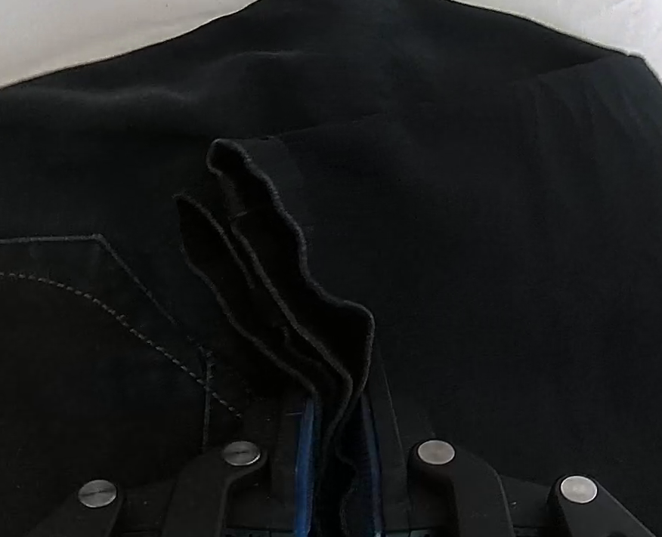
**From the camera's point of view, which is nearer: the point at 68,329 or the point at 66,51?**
the point at 68,329

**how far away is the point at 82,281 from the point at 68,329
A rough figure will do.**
16 mm

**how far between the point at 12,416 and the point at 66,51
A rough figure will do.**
171 mm

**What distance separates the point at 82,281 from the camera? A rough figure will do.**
134 mm

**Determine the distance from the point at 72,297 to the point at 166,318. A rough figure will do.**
32 mm

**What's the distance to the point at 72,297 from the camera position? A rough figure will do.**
133 mm

